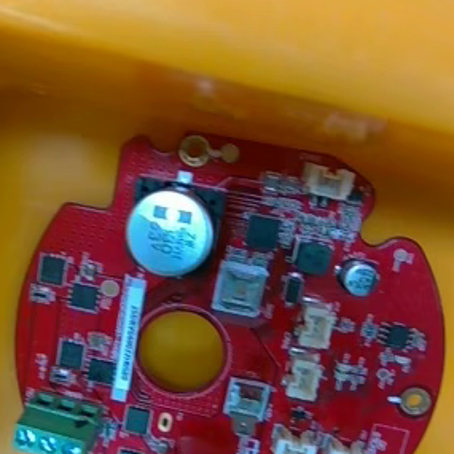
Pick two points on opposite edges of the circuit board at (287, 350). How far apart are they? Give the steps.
True size ≈ 9.1 cm
Endpoints: (20, 309), (440, 375)
Size in pixels = √((440 - 20)² + (375 - 309)²) = 425 px
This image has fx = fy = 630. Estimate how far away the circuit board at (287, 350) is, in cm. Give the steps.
Distance from the camera = focal length · true size / size in pixels = 630 · 9.1 / 425 = 13.5 cm
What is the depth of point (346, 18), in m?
0.07
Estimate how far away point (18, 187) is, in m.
0.13
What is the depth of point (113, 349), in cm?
13.8
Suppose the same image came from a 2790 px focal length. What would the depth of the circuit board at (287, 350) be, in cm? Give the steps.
Distance from the camera = focal length · true size / size in pixels = 2790 · 9.1 / 425 = 59.7 cm
